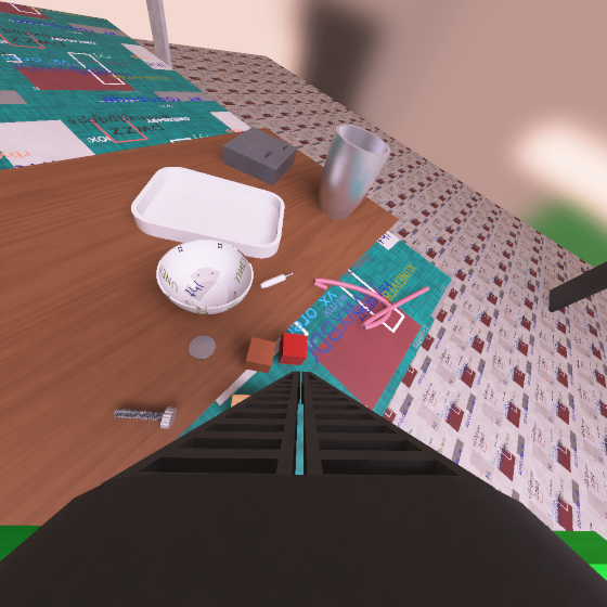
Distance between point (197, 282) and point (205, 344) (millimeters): 70 millimetres
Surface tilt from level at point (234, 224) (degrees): 0°
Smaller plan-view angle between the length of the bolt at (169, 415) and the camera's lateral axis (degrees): 3°
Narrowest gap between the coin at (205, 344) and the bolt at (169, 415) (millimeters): 41 millimetres
